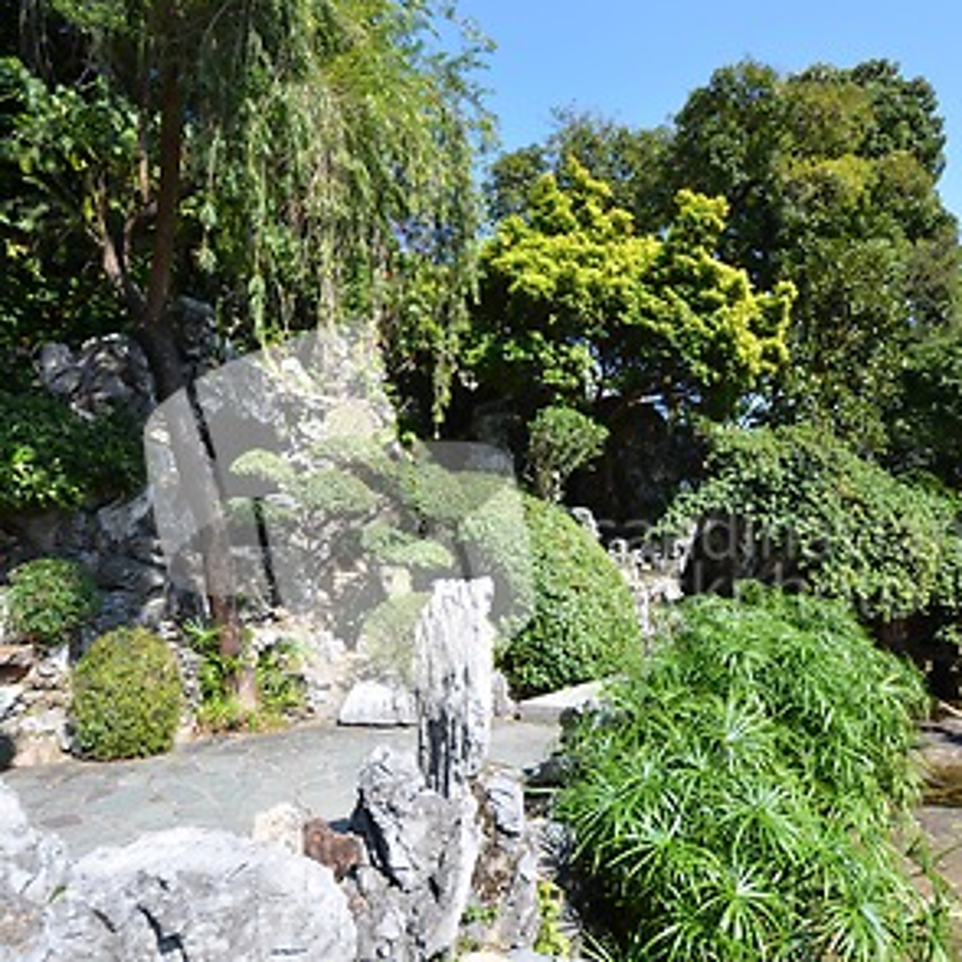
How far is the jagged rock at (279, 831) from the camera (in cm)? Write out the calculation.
Opposite edges: (251, 828), (305, 828)
Real span ≈ 25.8 cm
Span in pixels = 305 - 251 = 54 px
Focal length ≈ 860 px
Distance from the camera = focal length × real span / span in pixels = 860 × 25.8 / 54 = 410.9 cm
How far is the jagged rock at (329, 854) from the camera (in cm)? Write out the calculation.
Opposite edges: (303, 823), (359, 867)
Real span ≈ 30.4 cm
Span in pixels = √((359 - 303)² + (867 - 823)²) = 71 px
Distance from the camera = focal length × real span / span in pixels = 860 × 30.4 / 71 = 368.2 cm
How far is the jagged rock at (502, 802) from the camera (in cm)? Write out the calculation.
Opposite edges: (500, 769), (504, 837)
Real span ≈ 32.1 cm
Span in pixels = √((504 - 500)² + (837 - 769)²) = 68 px
Distance from the camera = focal length × real span / span in pixels = 860 × 32.1 / 68 = 406.0 cm
